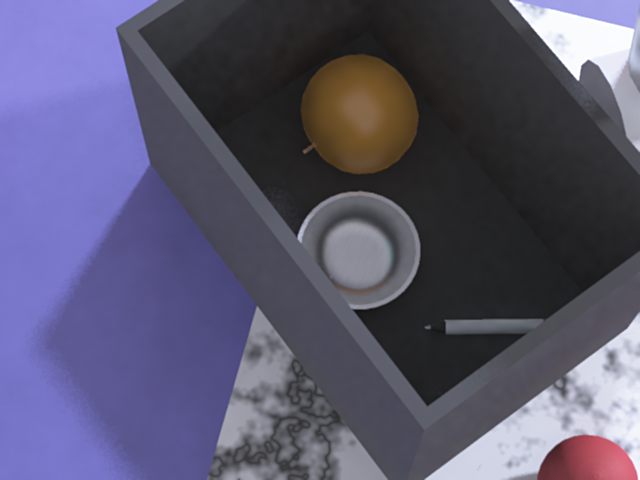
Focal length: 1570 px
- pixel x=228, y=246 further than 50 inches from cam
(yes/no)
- no
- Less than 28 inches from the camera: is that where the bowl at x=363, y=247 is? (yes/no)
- no
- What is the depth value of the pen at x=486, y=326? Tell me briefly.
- In this image, the depth of the pen at x=486, y=326 is roughly 42.9 inches.
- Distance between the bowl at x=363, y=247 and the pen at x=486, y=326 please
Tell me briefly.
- The distance separating the bowl at x=363, y=247 and the pen at x=486, y=326 is roughly 4.1 inches.
